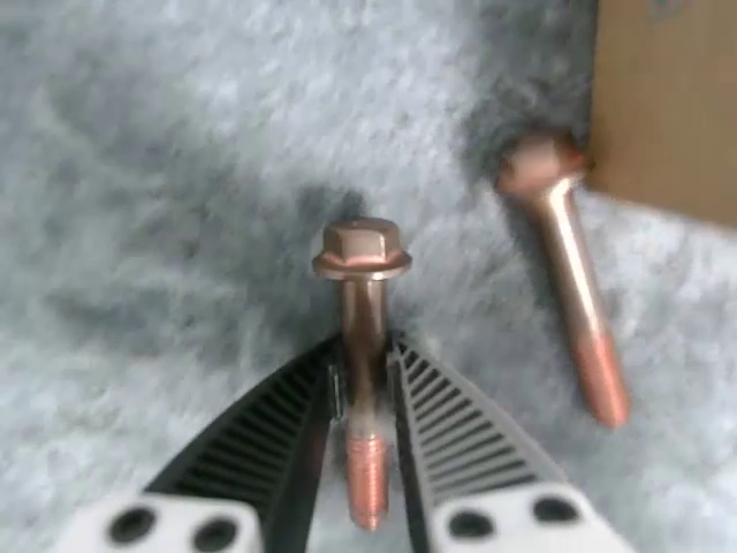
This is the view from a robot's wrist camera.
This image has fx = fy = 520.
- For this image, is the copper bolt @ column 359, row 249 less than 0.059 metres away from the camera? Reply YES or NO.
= NO
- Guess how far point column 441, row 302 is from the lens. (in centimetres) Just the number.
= 12.6
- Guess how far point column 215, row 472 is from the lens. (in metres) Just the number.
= 0.085
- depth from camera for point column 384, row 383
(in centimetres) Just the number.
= 11.8
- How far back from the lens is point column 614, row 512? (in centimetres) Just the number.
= 13.9
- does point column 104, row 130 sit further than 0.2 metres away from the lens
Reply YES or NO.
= NO
